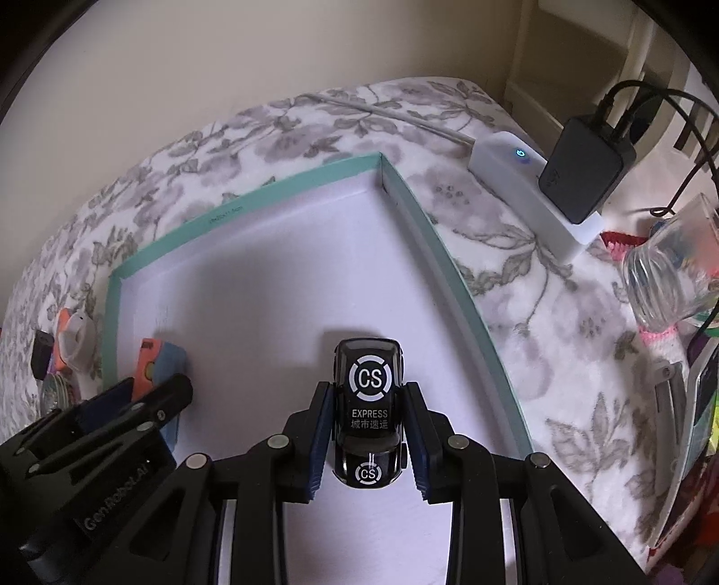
When the glossy black toy car at <369, 405> and the surface at <462, 405> are compared by camera distance, the farther is the surface at <462, 405>.
Looking at the surface at <150, 336> and the surface at <356, 555>, the one further back is the surface at <150, 336>.
Between the surface at <315, 223> and the surface at <450, 377>, the lens is nearest to the surface at <450, 377>.
The z-distance from the camera to the surface at <386, 550> is 4.2 inches.
The surface at <478, 380> appears at a camera distance of 5.3 inches.
